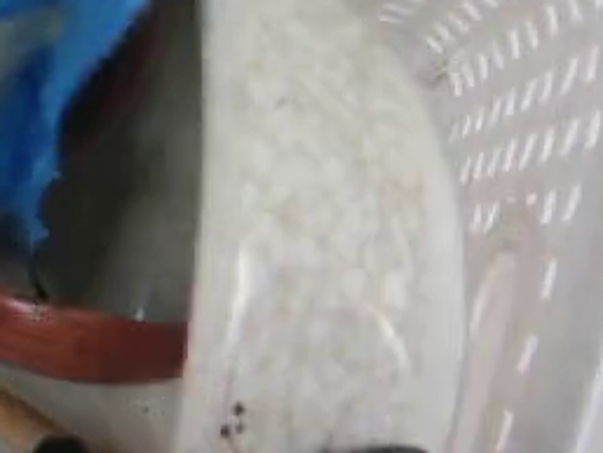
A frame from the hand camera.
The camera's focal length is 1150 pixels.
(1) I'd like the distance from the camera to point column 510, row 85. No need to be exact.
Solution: 9 in
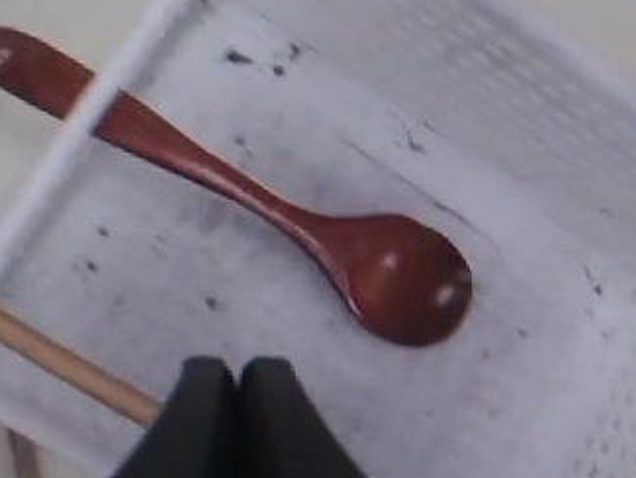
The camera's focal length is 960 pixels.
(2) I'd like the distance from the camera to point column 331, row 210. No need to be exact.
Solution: 13 in
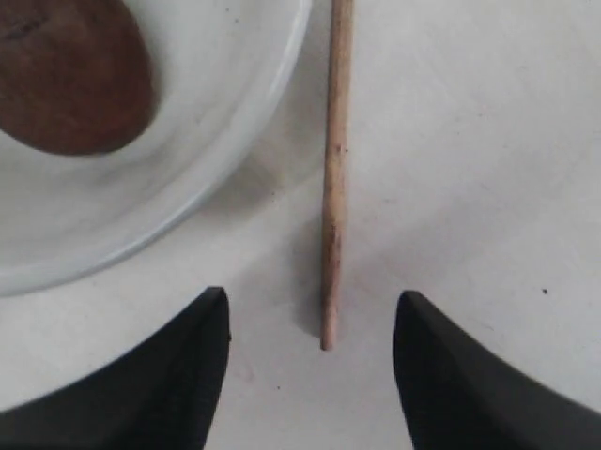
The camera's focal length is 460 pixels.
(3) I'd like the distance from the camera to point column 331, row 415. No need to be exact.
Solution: 6 in
